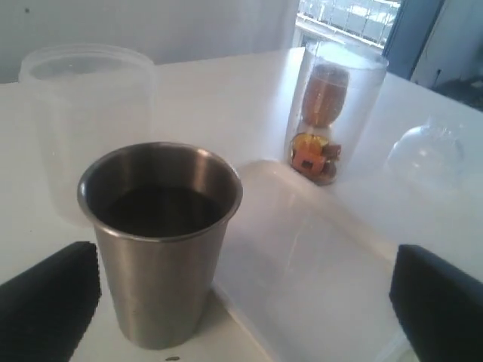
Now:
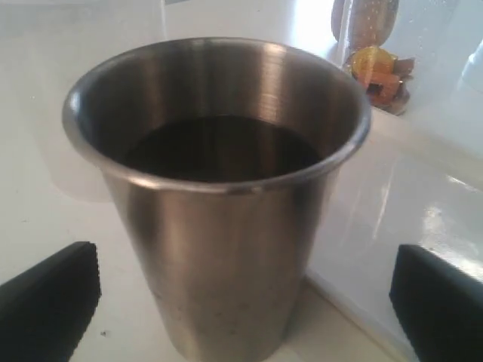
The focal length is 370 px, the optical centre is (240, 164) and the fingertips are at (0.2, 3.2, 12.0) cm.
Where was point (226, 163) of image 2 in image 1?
[168, 217]
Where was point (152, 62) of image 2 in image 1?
[126, 156]
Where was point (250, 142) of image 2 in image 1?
[187, 202]
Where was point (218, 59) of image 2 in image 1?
[166, 155]
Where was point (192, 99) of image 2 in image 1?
[150, 175]
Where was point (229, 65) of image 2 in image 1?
[174, 158]
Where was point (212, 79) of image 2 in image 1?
[163, 165]
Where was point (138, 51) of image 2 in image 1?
[119, 151]
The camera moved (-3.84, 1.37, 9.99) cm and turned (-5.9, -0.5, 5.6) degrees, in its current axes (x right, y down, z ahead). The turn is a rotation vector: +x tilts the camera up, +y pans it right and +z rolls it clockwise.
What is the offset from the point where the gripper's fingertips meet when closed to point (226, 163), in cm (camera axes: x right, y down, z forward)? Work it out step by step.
Match in image 1: (168, 217)
Lens distortion: small
With the camera's turn undone = (168, 217) rotated by (5.9, 0.5, -5.6) degrees = (176, 185)
Disparity in x = 176 - 226 = -50 px
Pixels from centre = 176 - 240 = -64 px
Depth = (focal length * move right - pixels from centre * move ahead) / disparity = (370 * (-3.84) - (-64) * 9.99) / (-50) = (-1420.8 - (-639.36)) / (-50) = -781.44 / (-50) = 15.6 cm
Right of the camera = (x - centre x) * depth / focal length = (226 - 240) * 15.6 / 370 = -0.6 cm
Down from the camera = (y - centre y) * depth / focal length = (163 - 164) * 15.6 / 370 = 0.0 cm
From the fingertips = (right, down, depth) - fingertips = (-0.6, 0.0, 15.6) - (0.2, 3.2, 12.0) = (-0.8, -3.2, 3.6) cm
Between the fingers? no
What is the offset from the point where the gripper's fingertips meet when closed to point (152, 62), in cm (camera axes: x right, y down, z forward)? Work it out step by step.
Match in image 1: (126, 156)
Lens distortion: small
With the camera's turn undone = (126, 156) rotated by (5.9, 0.5, -5.6) degrees = (127, 129)
Disparity in y = 129 - 62 = 67 px
Pixels from centre = 129 - 164 = -35 px
Depth = (focal length * move down - pixels from centre * move ahead) / disparity = (370 * 1.37 - (-35) * 9.99) / 67 = (506.9 - (-349.65)) / 67 = 856.55 / 67 = 12.8 cm
Right of the camera = (x - centre x) * depth / focal length = (152 - 240) * 12.8 / 370 = -3.0 cm
Down from the camera = (y - centre y) * depth / focal length = (62 - 164) * 12.8 / 370 = -3.5 cm
From the fingertips = (right, down, depth) - fingertips = (-3.0, -3.5, 12.8) - (0.2, 3.2, 12.0) = (-3.2, -6.7, 0.8) cm
Between the fingers? no
